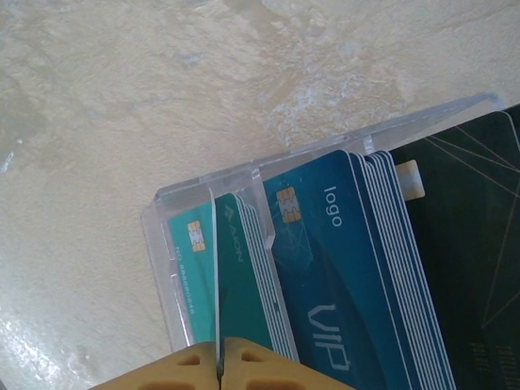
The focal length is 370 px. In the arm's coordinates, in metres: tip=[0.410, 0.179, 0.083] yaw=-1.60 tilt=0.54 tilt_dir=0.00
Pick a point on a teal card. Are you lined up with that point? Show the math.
Teal card: pixel (241, 273)
Spot straight below the gripper: (225, 333)
Error right in the picture ~ 0.005 m
Error up in the picture ~ 0.019 m
Picture right, in the arm's axes = (cos(yaw), sin(yaw)) = (cos(-1.60), sin(-1.60)) = (-0.029, -1.000)
Picture up, in the arm's axes = (-sin(yaw), cos(yaw)) = (1.000, -0.029)
Move = error right * picture right + error up * picture up = 0.005 * (-0.029, -1.000) + 0.019 * (1.000, -0.029) = (0.019, -0.006) m
Goal = tip + move = (0.410, 0.179) + (0.019, -0.006) = (0.429, 0.173) m
Length of the move = sqrt(0.019**2 + (-0.006)**2) = 0.01992 m
Lined up (within 0.02 m)? 0.01992 < 0.02, so yes
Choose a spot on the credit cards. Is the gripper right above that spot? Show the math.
Credit cards: pixel (345, 283)
Spot straight below the gripper: (225, 333)
Error right in the picture ~ 0.035 m
Error up in the picture ~ 0.017 m
Picture right, in the arm's axes = (cos(yaw), sin(yaw)) = (cos(-1.60), sin(-1.60)) = (-0.029, -1.000)
Picture up, in the arm's axes = (-sin(yaw), cos(yaw)) = (1.000, -0.029)
Move = error right * picture right + error up * picture up = 0.035 * (-0.029, -1.000) + 0.017 * (1.000, -0.029) = (0.016, -0.035) m
Goal = tip + move = (0.410, 0.179) + (0.016, -0.035) = (0.426, 0.144) m
Length of the move = sqrt(0.016**2 + (-0.035)**2) = 0.038 m
Lined up (within 0.02 m)? 0.038 >= 0.02, so no
